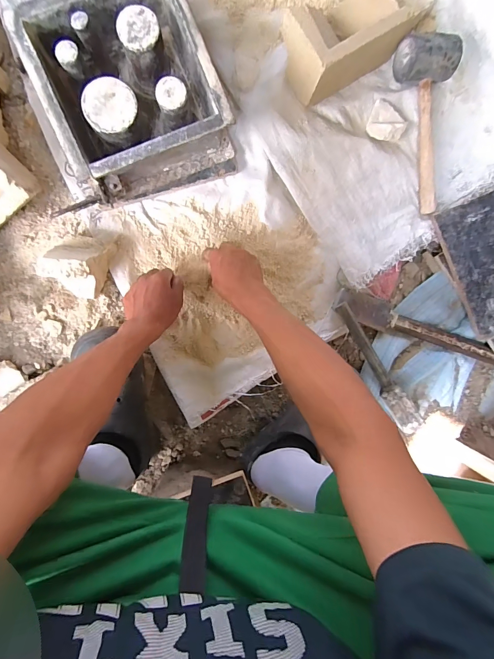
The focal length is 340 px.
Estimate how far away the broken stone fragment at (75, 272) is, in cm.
55.1
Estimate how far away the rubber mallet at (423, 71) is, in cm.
59.5
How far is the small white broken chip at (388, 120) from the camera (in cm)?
60.4
